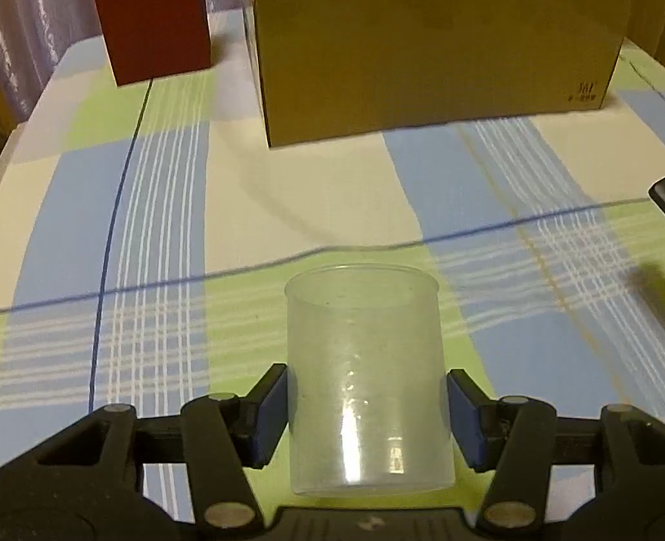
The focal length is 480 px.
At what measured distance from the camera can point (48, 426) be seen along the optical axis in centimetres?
22.8

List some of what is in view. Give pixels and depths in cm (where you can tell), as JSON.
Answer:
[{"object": "dark red box", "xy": [150, 18], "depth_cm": 40.4}, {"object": "plaid tablecloth", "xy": [318, 198], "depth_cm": 33.7}, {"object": "clear plastic cup", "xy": [369, 379]}, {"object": "open cardboard box", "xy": [434, 50], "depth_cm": 33.4}]

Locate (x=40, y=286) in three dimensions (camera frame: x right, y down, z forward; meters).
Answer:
(-0.205, 0.012, 0.291)

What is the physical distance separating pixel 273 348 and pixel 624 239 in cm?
25.9

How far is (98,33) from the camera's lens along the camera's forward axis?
1263 millimetres

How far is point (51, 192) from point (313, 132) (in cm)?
22.8

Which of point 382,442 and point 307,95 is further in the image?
point 307,95

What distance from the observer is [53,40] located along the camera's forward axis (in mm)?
1199

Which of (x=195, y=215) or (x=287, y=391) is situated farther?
(x=195, y=215)

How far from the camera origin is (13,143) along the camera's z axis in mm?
999

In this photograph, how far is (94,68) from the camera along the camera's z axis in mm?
489

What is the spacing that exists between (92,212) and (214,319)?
0.148 m

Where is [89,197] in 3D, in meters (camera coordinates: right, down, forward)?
(-0.195, -0.057, 0.346)

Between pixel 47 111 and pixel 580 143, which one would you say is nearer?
pixel 580 143

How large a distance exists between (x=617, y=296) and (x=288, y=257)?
0.713 ft

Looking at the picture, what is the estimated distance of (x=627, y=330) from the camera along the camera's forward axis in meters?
0.257

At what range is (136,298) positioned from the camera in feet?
0.935

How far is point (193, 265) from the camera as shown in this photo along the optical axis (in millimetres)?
301
